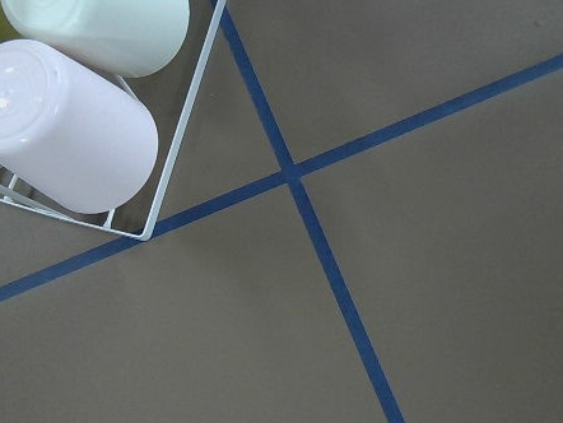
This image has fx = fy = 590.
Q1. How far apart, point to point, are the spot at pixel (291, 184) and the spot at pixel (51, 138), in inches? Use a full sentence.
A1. Measured point to point, the spot at pixel (291, 184) and the spot at pixel (51, 138) are 7.3 inches apart.

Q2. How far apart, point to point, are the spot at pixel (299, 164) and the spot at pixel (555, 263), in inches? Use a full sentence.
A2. Measured point to point, the spot at pixel (299, 164) and the spot at pixel (555, 263) are 7.2 inches apart.

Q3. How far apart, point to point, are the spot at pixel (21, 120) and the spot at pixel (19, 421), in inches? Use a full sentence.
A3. Measured point to point, the spot at pixel (21, 120) and the spot at pixel (19, 421) are 9.2 inches apart.

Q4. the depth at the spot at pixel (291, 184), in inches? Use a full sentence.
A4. Seen from the camera, the spot at pixel (291, 184) lies at a depth of 16.5 inches.

